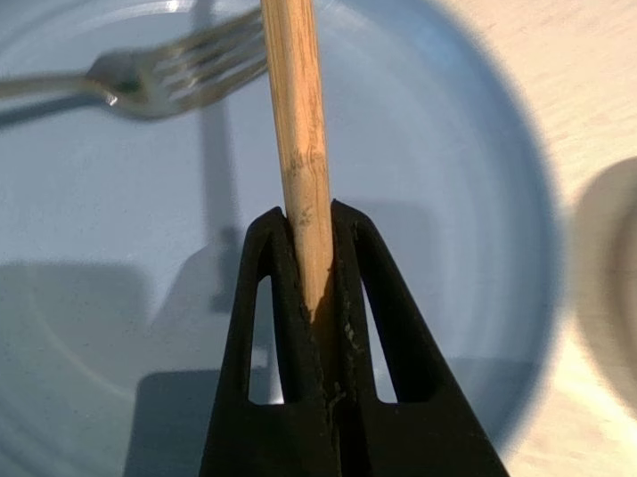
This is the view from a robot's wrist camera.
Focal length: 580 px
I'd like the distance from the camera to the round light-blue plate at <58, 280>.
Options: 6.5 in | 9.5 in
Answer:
6.5 in
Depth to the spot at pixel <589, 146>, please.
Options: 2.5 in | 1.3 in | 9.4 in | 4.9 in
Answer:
9.4 in
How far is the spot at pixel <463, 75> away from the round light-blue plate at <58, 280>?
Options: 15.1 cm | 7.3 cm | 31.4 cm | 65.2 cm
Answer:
15.1 cm
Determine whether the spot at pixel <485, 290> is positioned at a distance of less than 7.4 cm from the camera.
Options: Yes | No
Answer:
No
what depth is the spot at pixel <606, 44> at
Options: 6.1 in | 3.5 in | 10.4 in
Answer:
10.4 in
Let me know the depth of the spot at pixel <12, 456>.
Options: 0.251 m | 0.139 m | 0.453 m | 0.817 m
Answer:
0.139 m
